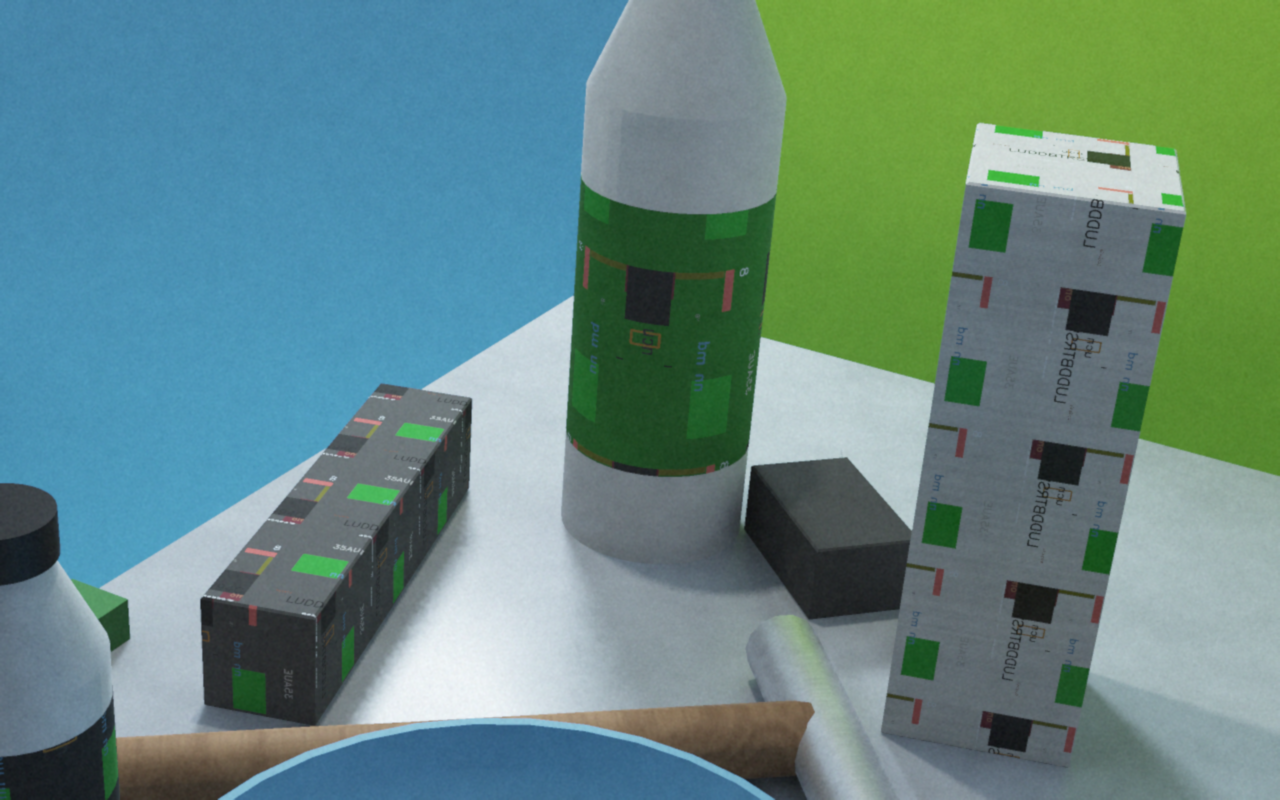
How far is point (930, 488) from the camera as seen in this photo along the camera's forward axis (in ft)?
1.963

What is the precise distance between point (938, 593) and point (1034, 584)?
0.105 feet

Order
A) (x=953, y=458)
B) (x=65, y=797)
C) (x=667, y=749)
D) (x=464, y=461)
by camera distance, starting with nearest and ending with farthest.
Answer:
(x=65, y=797) < (x=667, y=749) < (x=953, y=458) < (x=464, y=461)

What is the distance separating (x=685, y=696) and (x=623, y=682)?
2.3 centimetres

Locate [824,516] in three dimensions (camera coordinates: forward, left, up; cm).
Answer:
(71.6, -7.3, -4.6)

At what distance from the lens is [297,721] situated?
622 mm

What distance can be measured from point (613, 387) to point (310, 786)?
0.240 m

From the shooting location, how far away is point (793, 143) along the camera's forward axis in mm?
1061

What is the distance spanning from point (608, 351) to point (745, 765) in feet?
0.592

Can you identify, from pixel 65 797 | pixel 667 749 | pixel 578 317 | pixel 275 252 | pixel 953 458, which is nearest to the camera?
pixel 65 797

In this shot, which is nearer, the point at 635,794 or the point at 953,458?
the point at 635,794

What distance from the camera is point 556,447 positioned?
823 millimetres

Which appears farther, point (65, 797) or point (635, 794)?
point (635, 794)

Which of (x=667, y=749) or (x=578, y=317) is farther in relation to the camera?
(x=578, y=317)

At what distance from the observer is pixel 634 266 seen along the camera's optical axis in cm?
68.4

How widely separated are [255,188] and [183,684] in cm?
233.8

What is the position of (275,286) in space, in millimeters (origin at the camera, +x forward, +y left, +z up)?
(2536, 508, 158)

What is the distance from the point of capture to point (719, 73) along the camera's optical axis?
657 mm

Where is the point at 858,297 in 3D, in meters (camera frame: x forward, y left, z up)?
(1.077, -0.129, 0.061)

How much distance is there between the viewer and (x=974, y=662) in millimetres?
622

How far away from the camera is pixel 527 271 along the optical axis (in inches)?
104.48

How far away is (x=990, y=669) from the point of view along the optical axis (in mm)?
621

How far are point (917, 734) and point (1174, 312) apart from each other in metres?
0.434
